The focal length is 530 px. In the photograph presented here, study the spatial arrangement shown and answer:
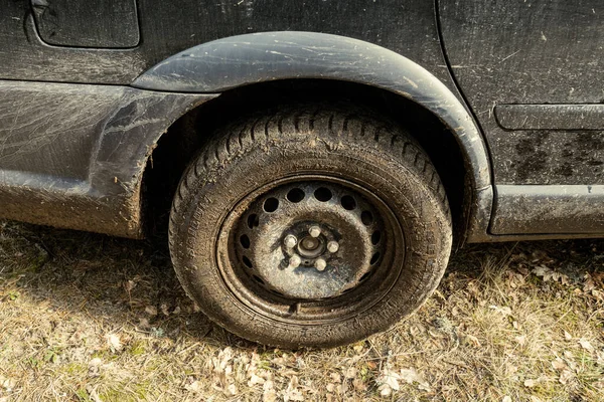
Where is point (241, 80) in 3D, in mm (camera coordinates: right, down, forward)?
(-205, -404, 1791)

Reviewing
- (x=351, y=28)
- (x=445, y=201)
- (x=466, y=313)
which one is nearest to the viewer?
(x=351, y=28)

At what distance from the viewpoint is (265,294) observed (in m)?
2.33

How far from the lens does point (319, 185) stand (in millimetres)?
2098

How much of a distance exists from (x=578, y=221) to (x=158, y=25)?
5.68 ft

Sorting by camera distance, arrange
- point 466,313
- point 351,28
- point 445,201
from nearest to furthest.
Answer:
point 351,28 → point 445,201 → point 466,313

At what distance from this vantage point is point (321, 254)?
2.23 m

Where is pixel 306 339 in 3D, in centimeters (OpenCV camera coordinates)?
(2, 61, 234)

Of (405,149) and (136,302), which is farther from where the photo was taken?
(136,302)

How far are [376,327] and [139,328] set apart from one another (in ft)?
3.69

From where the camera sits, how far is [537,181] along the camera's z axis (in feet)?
6.59

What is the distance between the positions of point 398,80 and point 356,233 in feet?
2.13

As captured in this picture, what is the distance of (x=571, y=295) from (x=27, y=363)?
8.54ft

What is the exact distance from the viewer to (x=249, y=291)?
2.32 meters

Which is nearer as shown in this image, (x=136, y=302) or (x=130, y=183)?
(x=130, y=183)

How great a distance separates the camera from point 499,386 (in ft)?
7.45

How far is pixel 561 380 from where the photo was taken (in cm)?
230

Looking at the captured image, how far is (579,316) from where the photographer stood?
8.53ft

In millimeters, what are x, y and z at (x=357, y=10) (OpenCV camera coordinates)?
(181, -618, 1727)

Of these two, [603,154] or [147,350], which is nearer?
[603,154]

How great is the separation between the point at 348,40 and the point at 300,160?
465 millimetres

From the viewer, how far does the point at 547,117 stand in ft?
6.13

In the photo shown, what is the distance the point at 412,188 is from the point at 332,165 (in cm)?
31
